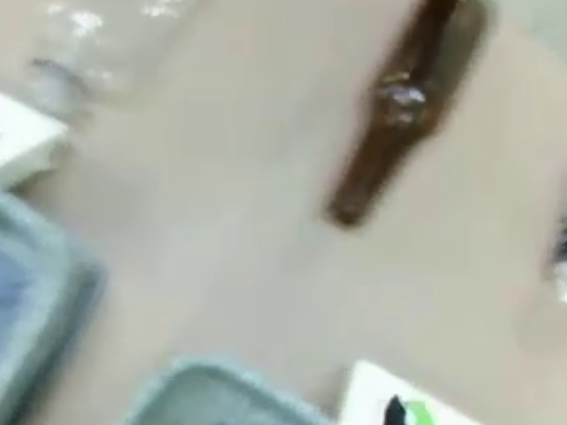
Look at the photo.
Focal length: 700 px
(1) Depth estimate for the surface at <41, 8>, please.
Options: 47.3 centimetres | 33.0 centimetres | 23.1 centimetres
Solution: 47.3 centimetres
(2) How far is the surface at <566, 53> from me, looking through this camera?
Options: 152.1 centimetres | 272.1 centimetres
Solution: 152.1 centimetres
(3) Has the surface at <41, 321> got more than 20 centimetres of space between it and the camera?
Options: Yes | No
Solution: Yes
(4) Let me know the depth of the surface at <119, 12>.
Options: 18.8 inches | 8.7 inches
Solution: 18.8 inches
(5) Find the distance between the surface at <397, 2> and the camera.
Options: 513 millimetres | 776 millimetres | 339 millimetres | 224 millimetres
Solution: 513 millimetres
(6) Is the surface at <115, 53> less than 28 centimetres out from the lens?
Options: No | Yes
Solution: No
